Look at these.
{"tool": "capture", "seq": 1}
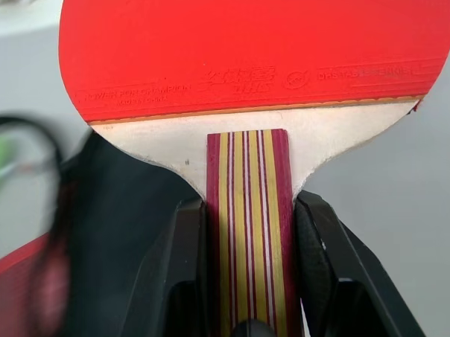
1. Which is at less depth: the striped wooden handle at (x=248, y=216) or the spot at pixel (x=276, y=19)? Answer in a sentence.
The nearer to the camera, of the striped wooden handle at (x=248, y=216) and the spot at pixel (x=276, y=19), is the striped wooden handle at (x=248, y=216).
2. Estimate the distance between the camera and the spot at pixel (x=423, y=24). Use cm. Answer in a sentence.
From the viewpoint of this photo, the spot at pixel (x=423, y=24) is 10 cm away.
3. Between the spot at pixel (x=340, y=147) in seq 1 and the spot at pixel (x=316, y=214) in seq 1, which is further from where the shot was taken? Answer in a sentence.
Comparing the spot at pixel (x=340, y=147) in seq 1 and the spot at pixel (x=316, y=214) in seq 1, the more distant object is the spot at pixel (x=340, y=147) in seq 1.
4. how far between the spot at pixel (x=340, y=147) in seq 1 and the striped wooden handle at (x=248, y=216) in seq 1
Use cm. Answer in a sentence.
The distance of the spot at pixel (x=340, y=147) in seq 1 from the striped wooden handle at (x=248, y=216) in seq 1 is about 4 cm.
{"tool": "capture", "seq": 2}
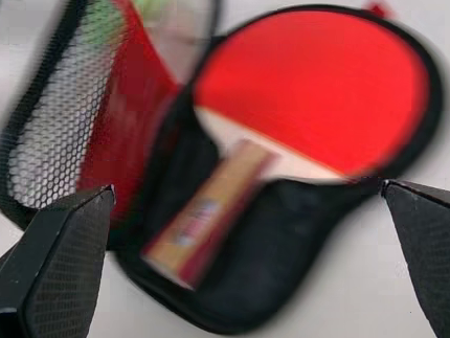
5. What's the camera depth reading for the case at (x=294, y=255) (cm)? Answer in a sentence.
The case at (x=294, y=255) lies at roughly 25 cm from the camera.
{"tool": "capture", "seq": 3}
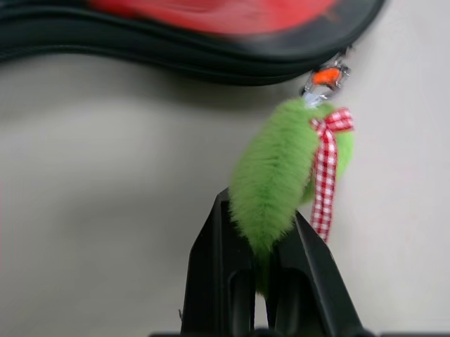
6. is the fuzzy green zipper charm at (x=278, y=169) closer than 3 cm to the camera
No
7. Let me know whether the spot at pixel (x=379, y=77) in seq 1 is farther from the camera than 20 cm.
No
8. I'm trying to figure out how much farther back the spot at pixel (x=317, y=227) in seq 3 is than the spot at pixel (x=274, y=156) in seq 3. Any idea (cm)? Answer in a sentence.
The camera's distance to the spot at pixel (x=317, y=227) in seq 3 is greater than its distance to the spot at pixel (x=274, y=156) in seq 3 by 2 cm.
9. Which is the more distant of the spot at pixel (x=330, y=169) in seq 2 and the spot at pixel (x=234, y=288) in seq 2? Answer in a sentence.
Of the spot at pixel (x=330, y=169) in seq 2 and the spot at pixel (x=234, y=288) in seq 2, the one sitting further away is the spot at pixel (x=330, y=169) in seq 2.
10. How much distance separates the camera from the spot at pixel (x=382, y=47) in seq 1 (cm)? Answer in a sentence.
The distance from the camera to the spot at pixel (x=382, y=47) in seq 1 is 10 cm.
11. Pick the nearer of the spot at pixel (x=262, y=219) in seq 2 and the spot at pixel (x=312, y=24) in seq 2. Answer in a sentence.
In the depth comparison of the spot at pixel (x=262, y=219) in seq 2 and the spot at pixel (x=312, y=24) in seq 2, the closer one is the spot at pixel (x=262, y=219) in seq 2.
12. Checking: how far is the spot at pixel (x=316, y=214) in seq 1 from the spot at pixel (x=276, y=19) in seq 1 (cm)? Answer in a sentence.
Between the spot at pixel (x=316, y=214) in seq 1 and the spot at pixel (x=276, y=19) in seq 1, the distance is 7 cm.
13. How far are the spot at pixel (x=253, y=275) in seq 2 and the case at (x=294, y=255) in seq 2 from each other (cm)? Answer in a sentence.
In the real scene, the spot at pixel (x=253, y=275) in seq 2 and the case at (x=294, y=255) in seq 2 are separated by 3 cm, point to point.
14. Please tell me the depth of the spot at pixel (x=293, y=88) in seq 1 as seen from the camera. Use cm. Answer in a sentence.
The spot at pixel (x=293, y=88) in seq 1 lies at roughly 10 cm from the camera.
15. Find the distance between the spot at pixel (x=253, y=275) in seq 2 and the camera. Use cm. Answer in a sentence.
Relative to the camera, the spot at pixel (x=253, y=275) in seq 2 sits at a depth of 24 cm.
